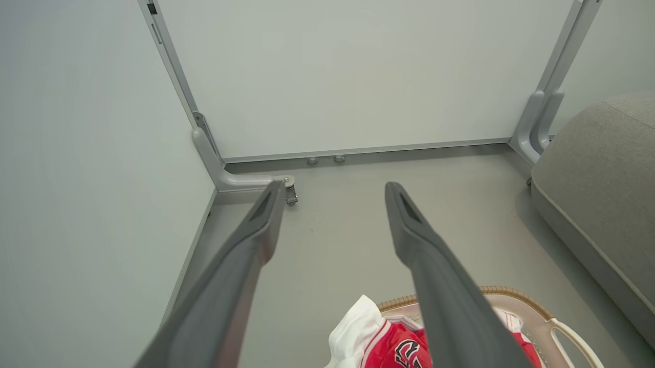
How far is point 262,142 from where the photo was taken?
31.66 inches

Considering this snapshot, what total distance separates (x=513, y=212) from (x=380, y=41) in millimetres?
600

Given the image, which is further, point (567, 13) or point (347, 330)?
point (567, 13)

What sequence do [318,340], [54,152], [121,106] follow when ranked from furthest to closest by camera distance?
[318,340] → [121,106] → [54,152]

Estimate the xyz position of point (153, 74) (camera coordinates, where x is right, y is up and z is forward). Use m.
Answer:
(-0.338, 0.229, 0.468)

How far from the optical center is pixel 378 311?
0.365 metres

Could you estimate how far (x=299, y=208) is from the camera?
76.7 centimetres

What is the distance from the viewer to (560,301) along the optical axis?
50.7cm

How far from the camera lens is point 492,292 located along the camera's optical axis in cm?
38.7

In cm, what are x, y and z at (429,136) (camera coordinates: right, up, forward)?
(33.5, 18.7, 81.9)

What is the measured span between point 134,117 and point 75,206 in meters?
0.188

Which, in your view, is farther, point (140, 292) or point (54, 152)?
point (140, 292)

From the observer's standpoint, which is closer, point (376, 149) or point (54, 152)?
point (54, 152)

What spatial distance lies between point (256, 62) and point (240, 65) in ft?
0.139

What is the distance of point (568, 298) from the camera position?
509 millimetres

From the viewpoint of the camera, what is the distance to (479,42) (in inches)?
24.88

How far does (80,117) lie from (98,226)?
0.145 meters

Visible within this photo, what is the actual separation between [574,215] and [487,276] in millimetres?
221

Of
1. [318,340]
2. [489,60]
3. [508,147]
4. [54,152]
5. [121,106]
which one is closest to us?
[54,152]

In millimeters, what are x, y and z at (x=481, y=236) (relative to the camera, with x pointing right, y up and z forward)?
(406, -117, 647)

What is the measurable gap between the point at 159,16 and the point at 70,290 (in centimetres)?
59.3

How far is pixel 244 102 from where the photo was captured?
712 mm

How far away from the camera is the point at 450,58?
0.657 metres
